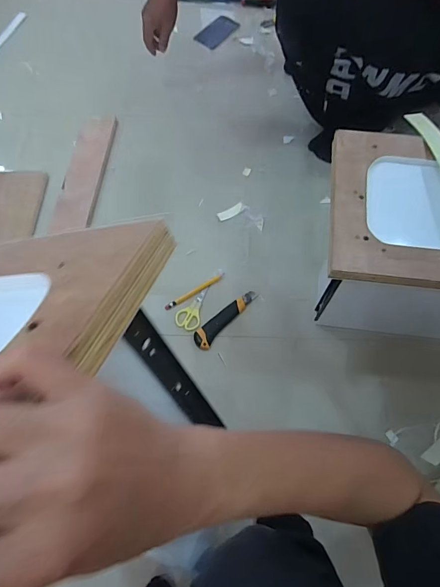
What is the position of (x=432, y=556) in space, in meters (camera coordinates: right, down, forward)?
(0.164, 0.202, 0.264)

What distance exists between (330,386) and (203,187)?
548 millimetres

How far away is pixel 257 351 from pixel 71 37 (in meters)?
1.052

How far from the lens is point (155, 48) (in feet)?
3.110

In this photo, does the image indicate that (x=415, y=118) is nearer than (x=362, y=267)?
No

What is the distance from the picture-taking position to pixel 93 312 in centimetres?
17.7

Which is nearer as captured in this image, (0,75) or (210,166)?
(210,166)

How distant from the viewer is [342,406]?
68.3 cm

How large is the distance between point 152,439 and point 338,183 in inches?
19.02

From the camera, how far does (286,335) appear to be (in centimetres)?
74.3

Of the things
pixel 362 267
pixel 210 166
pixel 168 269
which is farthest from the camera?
pixel 210 166

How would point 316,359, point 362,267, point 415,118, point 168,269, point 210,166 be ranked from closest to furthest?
1. point 362,267
2. point 415,118
3. point 316,359
4. point 168,269
5. point 210,166

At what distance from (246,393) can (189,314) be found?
20.0 centimetres

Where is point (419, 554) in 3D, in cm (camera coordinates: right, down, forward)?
(15.8, 20.7, 27.2)

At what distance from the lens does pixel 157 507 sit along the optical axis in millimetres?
150

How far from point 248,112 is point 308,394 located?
73.8 centimetres

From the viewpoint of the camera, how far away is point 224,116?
989mm

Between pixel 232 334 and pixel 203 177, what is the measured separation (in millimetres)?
411

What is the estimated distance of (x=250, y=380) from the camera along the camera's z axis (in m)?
0.710

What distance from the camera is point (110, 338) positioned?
7.23 inches

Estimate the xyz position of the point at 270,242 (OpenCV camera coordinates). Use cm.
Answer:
(11.5, -11.1, 83.4)

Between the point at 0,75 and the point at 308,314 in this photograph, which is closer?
the point at 308,314

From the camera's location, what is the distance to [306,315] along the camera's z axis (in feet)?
2.453
